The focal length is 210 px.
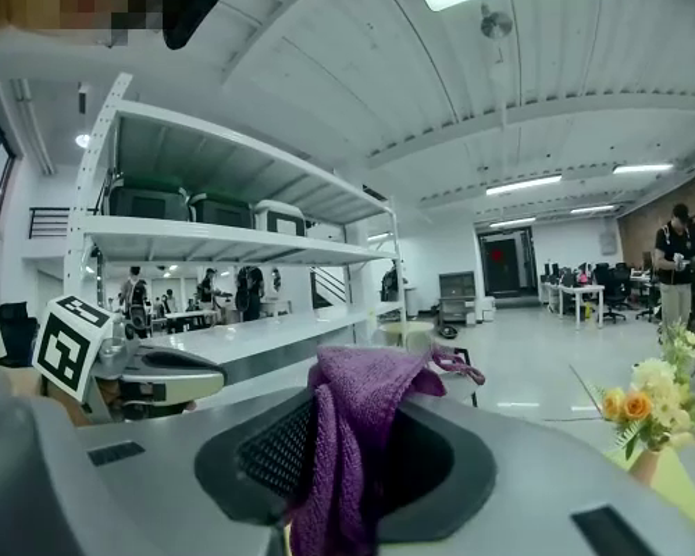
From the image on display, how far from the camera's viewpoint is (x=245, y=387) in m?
1.11

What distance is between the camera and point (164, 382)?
0.14m

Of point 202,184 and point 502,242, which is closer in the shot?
point 202,184

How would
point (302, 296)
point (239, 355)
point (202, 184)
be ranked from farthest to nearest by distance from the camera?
point (302, 296) > point (202, 184) > point (239, 355)

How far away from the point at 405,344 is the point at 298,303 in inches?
114.02

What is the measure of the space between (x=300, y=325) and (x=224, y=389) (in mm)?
660

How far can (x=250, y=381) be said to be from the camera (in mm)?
1191

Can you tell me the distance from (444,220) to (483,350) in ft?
10.81

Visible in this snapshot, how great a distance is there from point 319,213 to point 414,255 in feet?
13.29

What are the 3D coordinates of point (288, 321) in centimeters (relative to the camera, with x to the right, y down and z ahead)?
(-33.7, 25.0, 115.7)

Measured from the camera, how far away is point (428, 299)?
5125 mm

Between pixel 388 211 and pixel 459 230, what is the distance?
12.301 ft

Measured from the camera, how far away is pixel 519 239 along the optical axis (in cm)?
461.9

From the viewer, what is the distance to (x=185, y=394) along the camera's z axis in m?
0.16

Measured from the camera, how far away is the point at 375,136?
2.21 metres

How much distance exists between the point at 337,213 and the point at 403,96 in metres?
1.31

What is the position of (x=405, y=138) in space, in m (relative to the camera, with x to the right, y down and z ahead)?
(0.695, -1.693, 2.233)

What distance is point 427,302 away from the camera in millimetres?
5149

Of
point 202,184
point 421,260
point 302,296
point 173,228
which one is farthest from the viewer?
point 421,260

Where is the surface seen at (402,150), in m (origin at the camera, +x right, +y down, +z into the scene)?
(0.667, -1.555, 2.303)

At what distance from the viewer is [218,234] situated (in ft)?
2.15

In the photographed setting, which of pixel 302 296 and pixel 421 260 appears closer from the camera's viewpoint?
pixel 302 296

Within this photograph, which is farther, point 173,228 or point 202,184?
point 202,184
